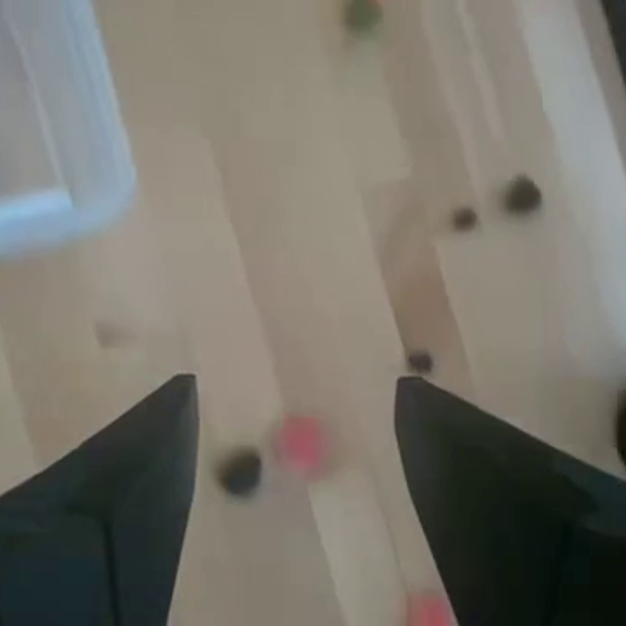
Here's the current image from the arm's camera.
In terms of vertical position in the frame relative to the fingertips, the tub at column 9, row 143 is further up.
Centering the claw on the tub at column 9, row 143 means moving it 0.138 meters left and 0.035 meters up.
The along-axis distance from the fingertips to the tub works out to 0.205 meters.
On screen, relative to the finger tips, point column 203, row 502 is lower.
